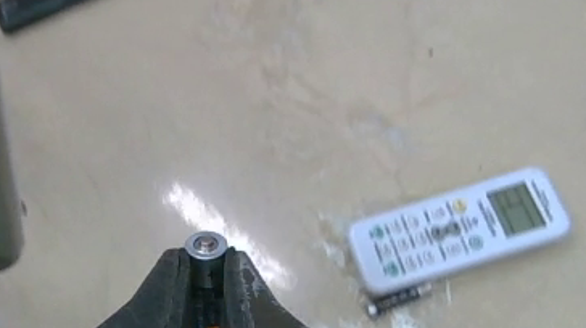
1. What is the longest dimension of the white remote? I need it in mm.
128
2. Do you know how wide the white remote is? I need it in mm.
47
